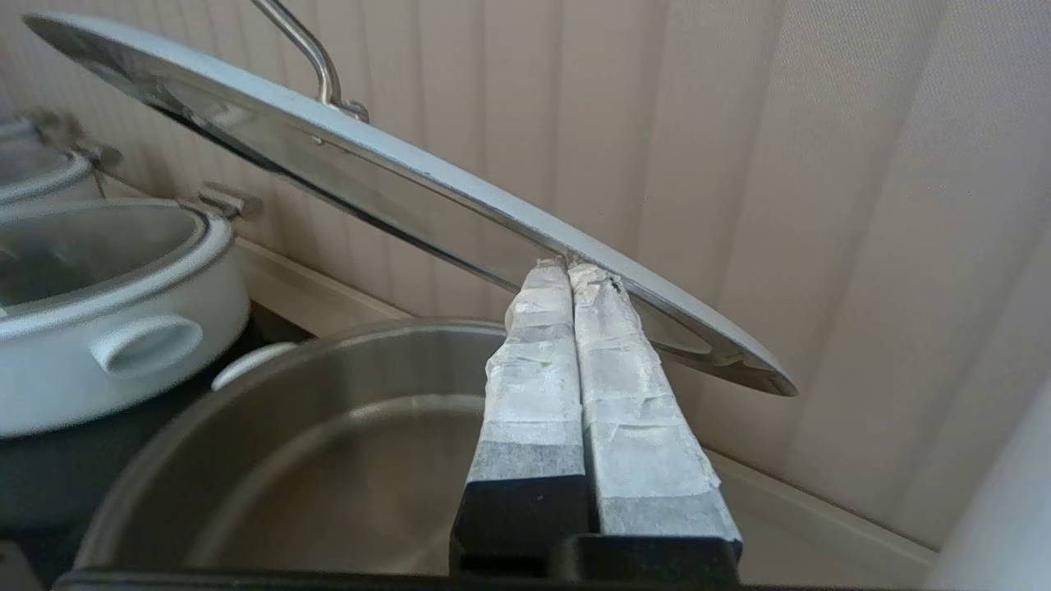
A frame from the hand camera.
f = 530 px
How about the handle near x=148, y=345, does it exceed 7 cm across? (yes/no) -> no
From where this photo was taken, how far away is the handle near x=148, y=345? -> 45.9 cm
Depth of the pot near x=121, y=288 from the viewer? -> 44.5 cm
